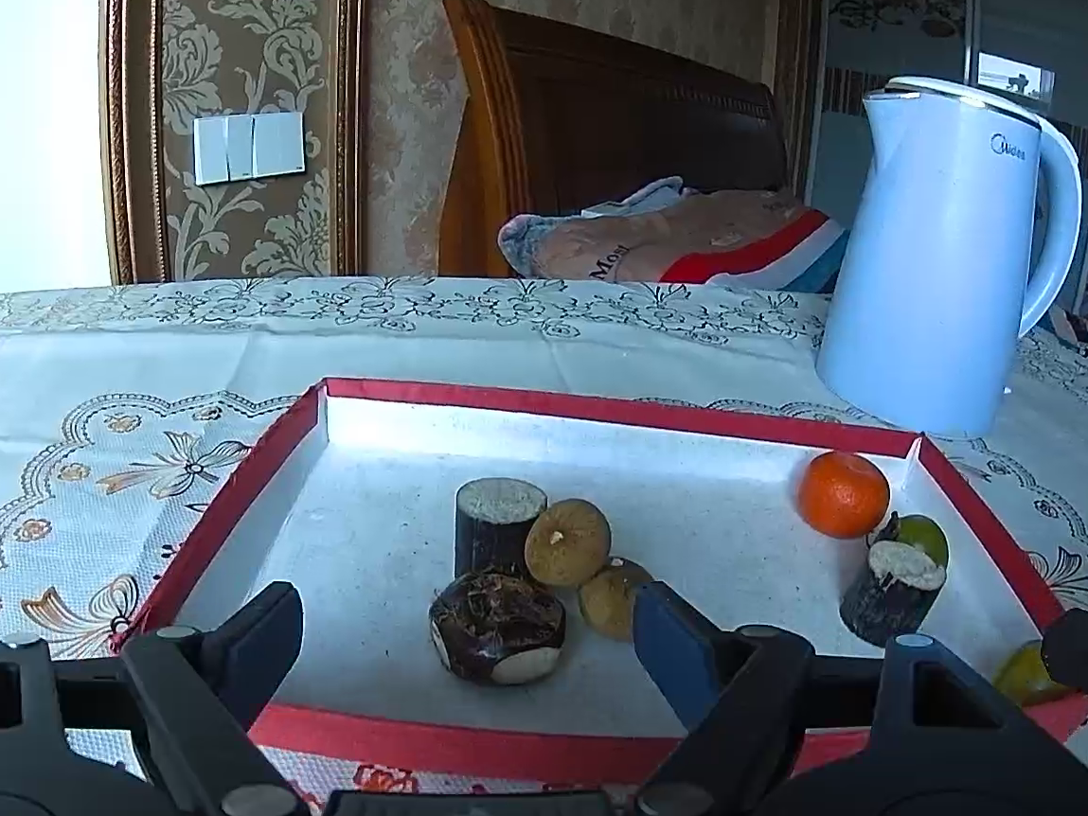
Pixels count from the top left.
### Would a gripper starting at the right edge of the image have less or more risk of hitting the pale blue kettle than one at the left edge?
more

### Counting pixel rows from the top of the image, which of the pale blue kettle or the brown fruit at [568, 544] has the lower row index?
the pale blue kettle

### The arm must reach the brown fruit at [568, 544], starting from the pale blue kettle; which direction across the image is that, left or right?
left

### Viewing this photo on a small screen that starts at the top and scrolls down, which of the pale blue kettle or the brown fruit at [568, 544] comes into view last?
the brown fruit

